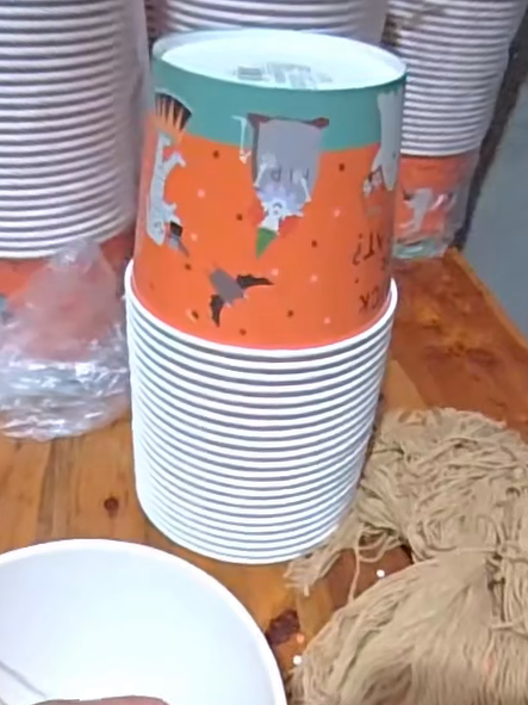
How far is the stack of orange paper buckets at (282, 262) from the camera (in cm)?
44.3
